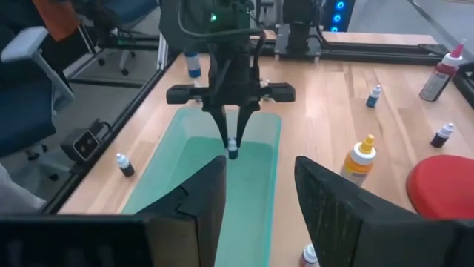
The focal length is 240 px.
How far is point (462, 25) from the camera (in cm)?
295.0
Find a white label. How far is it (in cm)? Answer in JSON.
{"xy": [438, 80], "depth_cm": 49.2}
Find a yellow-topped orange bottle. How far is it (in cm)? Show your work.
Position in the image: (361, 156)
Edges: (350, 151), (372, 164)
Span in the image = √((372 - 350)² + (164 - 151)²) = 26 px
True span ≈ 3.1 cm
Distance = focal length · true span / span in the image = 240 · 3.1 / 26 = 28.6 cm
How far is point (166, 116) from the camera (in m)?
0.53
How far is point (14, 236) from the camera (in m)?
0.04
